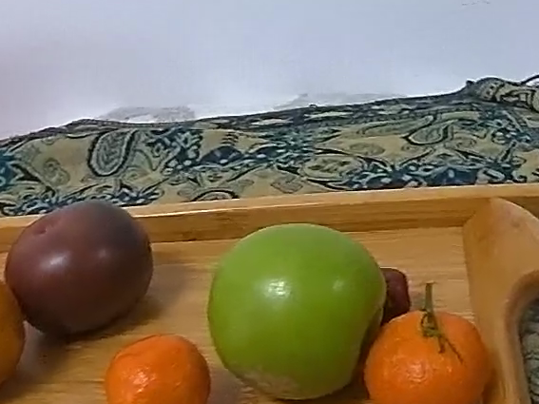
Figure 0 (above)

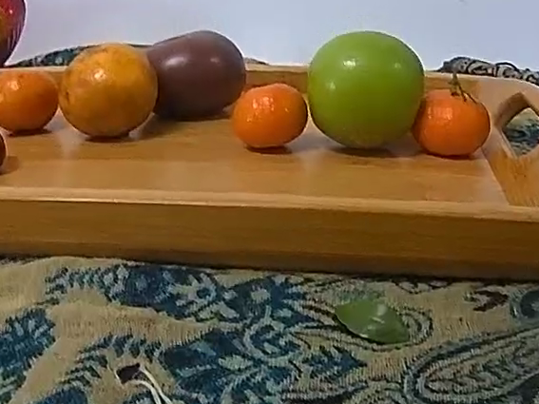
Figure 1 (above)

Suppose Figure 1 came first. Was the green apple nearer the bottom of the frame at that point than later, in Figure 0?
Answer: No.
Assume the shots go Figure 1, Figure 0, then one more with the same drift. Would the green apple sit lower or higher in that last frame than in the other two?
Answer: Lower.
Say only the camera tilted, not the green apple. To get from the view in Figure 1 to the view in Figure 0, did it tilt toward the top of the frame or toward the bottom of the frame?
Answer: Toward the top of the frame.
